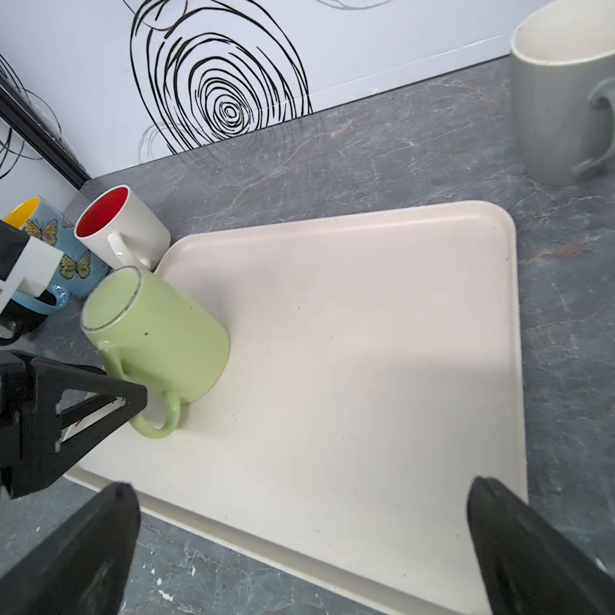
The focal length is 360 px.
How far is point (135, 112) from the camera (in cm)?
67.1
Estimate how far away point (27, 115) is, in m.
0.72
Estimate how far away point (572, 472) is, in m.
0.19
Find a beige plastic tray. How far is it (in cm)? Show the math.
Position in the image: (318, 464)
Edges: (269, 563), (417, 208)
Span in the image = √((417 − 269)² + (563 − 208)²) = 385 px
Physical span ≈ 28.0 cm
Distance = focal length × physical span ÷ span in the image = 360 × 28.0 ÷ 385 = 26.2 cm
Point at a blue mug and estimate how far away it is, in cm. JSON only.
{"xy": [37, 218], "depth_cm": 43.3}
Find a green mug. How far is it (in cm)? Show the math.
Position in the image: (161, 342)
Edges: (88, 298), (200, 396)
Span in the image = √((200 − 88)² + (396 − 298)²) = 149 px
Physical span ≈ 11.7 cm
Distance = focal length × physical span ÷ span in the image = 360 × 11.7 ÷ 149 = 28.3 cm
